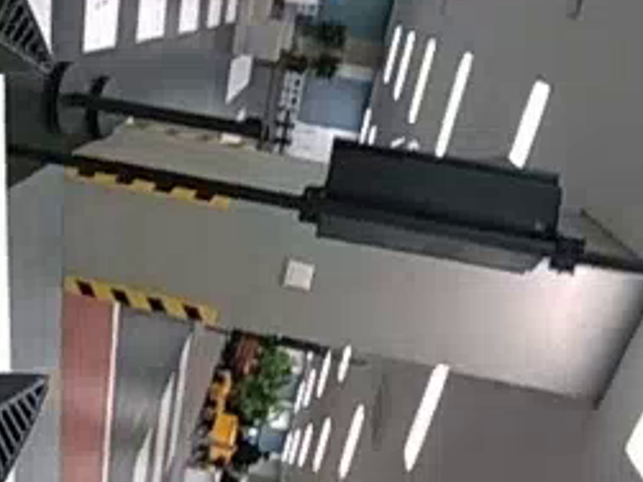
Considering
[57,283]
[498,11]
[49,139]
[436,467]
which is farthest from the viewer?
[498,11]

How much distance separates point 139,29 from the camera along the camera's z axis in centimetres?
299.4

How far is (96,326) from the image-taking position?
3.28m

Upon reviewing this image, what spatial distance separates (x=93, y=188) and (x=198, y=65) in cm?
267.3

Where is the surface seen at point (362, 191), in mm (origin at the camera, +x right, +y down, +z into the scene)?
(118, -155, 1735)

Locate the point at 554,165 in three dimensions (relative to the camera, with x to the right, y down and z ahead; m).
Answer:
(1.486, -0.494, 3.789)

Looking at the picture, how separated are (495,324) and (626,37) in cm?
185.5

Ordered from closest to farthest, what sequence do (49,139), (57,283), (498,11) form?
1. (49,139)
2. (57,283)
3. (498,11)

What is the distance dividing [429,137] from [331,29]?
575.1 centimetres

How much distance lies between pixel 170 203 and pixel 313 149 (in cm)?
1026.4

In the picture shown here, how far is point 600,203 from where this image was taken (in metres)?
3.17

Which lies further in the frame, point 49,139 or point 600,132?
point 600,132

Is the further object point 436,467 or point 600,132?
point 436,467

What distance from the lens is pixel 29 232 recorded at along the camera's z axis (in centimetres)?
219.9

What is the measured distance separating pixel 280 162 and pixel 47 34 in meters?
1.36

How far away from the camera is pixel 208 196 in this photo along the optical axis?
2472mm

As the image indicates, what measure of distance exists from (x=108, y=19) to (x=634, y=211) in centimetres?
270.2

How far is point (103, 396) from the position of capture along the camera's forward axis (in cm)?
370.2

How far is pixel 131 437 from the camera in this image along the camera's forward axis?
15.397ft

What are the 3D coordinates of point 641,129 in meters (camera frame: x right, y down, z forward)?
(1.571, -0.558, 2.950)

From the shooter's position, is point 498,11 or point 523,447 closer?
point 523,447

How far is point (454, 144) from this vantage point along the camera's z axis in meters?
6.17

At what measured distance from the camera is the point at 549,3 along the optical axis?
14.486 ft
